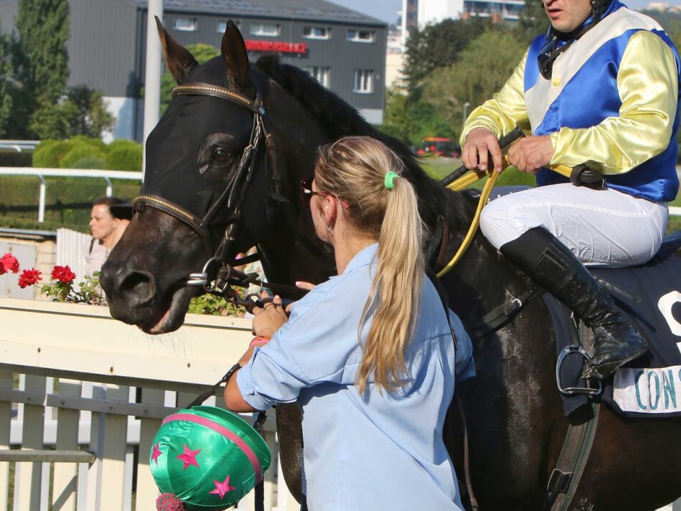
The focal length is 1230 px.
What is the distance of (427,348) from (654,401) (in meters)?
1.00

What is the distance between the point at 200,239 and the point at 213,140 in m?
0.25

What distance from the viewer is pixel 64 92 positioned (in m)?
63.4

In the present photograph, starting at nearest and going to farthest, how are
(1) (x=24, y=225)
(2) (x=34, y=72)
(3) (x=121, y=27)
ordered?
(1) (x=24, y=225)
(2) (x=34, y=72)
(3) (x=121, y=27)

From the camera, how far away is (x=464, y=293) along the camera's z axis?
10.4 feet

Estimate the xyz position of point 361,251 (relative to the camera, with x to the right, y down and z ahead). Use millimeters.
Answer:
(44, -8, 2619)

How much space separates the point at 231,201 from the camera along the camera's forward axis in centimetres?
308

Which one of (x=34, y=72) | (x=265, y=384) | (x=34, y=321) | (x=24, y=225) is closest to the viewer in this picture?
(x=265, y=384)

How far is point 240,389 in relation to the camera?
2566 millimetres

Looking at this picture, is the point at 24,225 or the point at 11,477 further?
the point at 24,225

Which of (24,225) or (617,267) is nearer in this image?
(617,267)

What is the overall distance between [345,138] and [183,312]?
2.16ft

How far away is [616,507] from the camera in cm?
336

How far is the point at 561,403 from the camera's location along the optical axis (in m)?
3.18

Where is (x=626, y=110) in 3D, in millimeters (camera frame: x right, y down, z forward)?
(760, -386, 3265)

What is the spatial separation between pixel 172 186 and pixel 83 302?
2.31m

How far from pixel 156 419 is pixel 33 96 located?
59432mm

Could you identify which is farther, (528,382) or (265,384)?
(528,382)

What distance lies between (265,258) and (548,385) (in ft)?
2.68

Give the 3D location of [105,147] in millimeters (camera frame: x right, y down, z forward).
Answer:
(-6131, -2816, 31987)

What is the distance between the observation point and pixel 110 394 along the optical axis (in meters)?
5.66

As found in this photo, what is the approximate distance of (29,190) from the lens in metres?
22.5

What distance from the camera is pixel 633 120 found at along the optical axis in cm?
324
